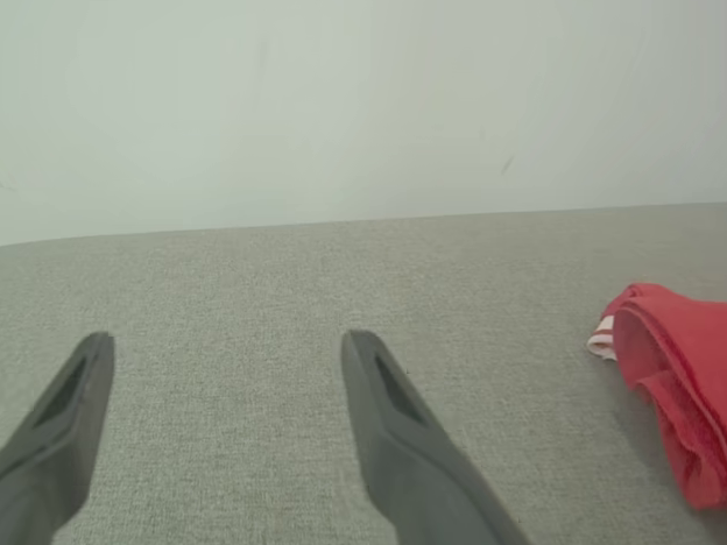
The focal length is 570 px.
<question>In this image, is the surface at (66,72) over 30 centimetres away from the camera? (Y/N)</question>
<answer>Y</answer>
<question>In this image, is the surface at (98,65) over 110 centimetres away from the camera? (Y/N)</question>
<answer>N</answer>
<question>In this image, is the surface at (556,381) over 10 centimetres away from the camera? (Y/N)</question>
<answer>Y</answer>
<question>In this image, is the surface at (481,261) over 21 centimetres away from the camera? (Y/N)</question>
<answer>Y</answer>
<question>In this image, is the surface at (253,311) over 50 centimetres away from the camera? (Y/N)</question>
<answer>N</answer>
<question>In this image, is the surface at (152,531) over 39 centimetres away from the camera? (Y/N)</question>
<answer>N</answer>
